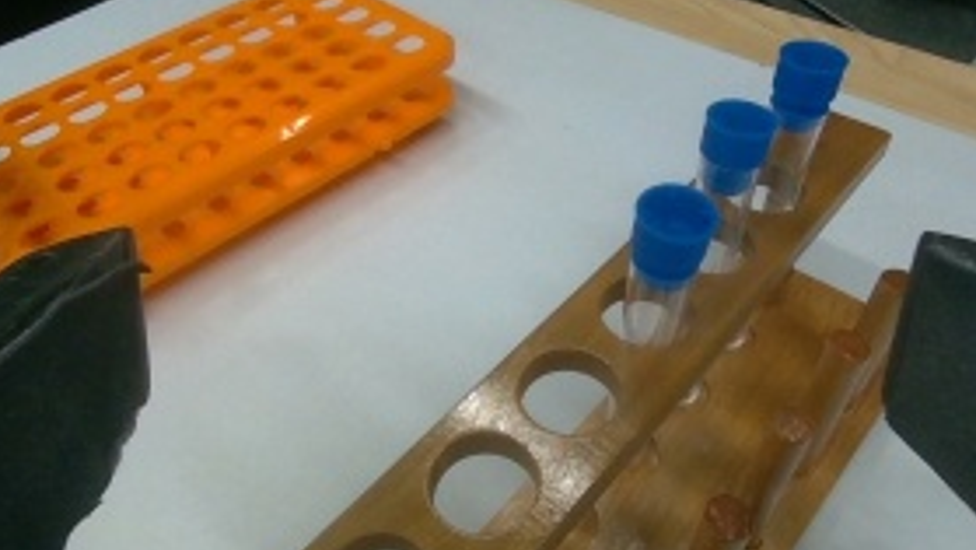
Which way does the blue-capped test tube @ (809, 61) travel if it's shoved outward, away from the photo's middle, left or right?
right
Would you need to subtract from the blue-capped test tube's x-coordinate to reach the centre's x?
yes
